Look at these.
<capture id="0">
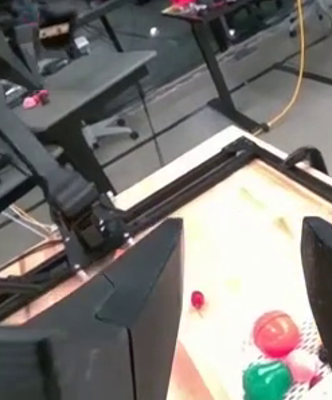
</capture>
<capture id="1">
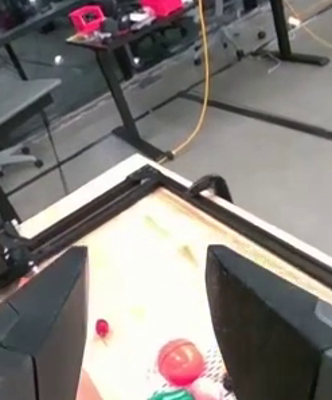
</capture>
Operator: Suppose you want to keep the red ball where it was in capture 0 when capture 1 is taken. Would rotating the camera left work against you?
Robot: no
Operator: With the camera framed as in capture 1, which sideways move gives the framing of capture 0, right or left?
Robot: left
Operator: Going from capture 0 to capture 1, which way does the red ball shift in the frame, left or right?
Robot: left
